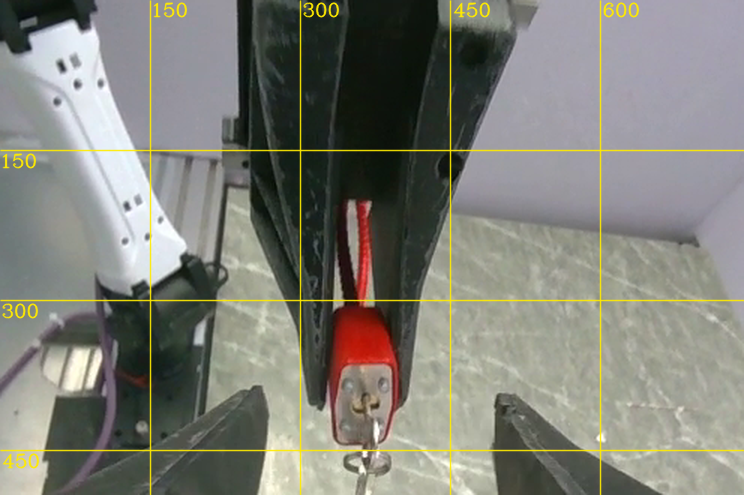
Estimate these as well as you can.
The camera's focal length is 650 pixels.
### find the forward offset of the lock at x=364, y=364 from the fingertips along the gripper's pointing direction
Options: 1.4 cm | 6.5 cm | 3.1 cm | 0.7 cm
3.1 cm

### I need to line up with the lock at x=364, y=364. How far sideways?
0.5 cm to the left

